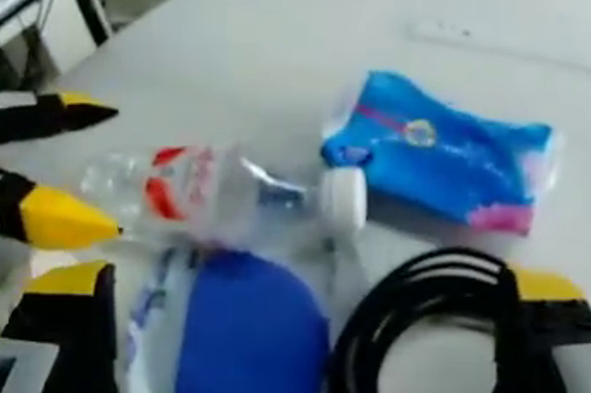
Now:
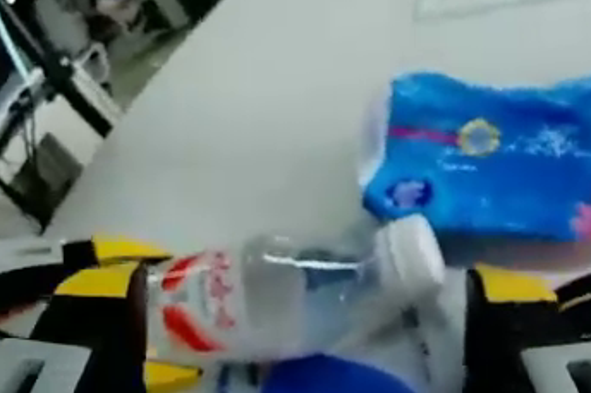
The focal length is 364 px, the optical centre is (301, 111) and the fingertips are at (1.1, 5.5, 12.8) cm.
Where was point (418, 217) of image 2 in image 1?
[358, 173]
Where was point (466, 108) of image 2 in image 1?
[418, 110]
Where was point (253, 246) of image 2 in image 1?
[236, 149]
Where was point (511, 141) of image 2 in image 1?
[443, 144]
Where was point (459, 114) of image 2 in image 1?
[411, 112]
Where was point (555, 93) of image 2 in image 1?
[489, 123]
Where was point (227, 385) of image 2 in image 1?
[168, 265]
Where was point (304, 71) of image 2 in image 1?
[301, 42]
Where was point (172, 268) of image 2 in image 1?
[161, 152]
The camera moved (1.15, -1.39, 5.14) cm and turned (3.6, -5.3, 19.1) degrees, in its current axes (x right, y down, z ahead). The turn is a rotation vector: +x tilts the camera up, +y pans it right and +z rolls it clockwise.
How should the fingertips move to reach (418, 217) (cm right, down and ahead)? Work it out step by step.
Same point in image 1: (358, 173)
Lens distortion: too large to triangulate
Depth ≈ 12.6 cm
Right of the camera ≈ 4.3 cm
Down from the camera ≈ 3.9 cm
Offset = (right, down, depth) - fingertips = (4.3, 3.9, 12.6) - (1.1, 5.5, 12.8) = (3.2, -1.6, -0.2) cm
Would the fingertips close on that exact spot? maybe
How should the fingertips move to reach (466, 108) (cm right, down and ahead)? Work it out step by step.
Same point in image 1: (418, 110)
Lens distortion: too large to triangulate
Depth ≈ 16.2 cm
Right of the camera ≈ 7.9 cm
Down from the camera ≈ -0.1 cm
Offset = (right, down, depth) - fingertips = (7.9, -0.1, 16.2) - (1.1, 5.5, 12.8) = (6.8, -5.6, 3.4) cm
Would the fingertips close on that exact spot? no
